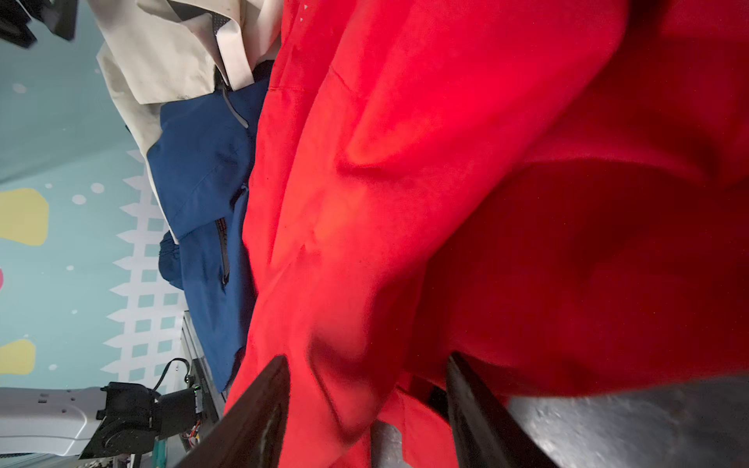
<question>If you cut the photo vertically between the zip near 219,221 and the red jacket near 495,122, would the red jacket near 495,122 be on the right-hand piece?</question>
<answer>yes</answer>
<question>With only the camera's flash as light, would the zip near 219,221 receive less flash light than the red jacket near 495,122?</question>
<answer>yes</answer>
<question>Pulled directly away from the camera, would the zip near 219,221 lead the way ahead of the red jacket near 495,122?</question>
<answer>yes</answer>
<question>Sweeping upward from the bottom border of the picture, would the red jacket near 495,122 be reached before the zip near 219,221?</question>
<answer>no</answer>
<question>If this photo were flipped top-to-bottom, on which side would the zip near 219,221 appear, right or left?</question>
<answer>left</answer>
